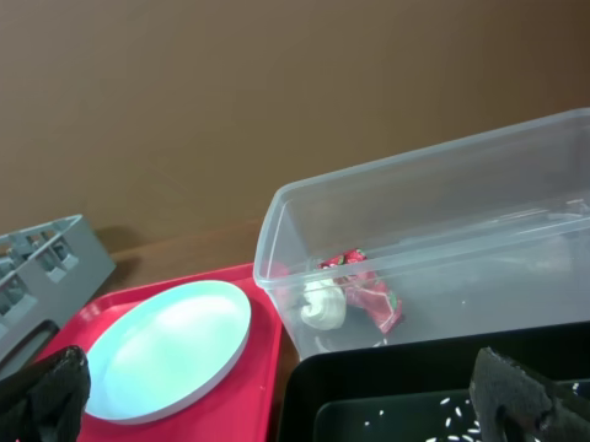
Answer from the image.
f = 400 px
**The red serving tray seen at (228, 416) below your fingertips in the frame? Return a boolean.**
true

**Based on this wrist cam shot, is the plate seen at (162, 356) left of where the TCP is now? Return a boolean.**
true

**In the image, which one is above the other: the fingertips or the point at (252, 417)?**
the fingertips

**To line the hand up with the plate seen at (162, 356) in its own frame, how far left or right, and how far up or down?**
12.2 cm to the left, 22.5 cm down

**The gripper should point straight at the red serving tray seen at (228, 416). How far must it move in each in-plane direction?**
4.2 cm to the left, 20.2 cm down

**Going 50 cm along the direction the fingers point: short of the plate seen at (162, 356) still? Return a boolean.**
false

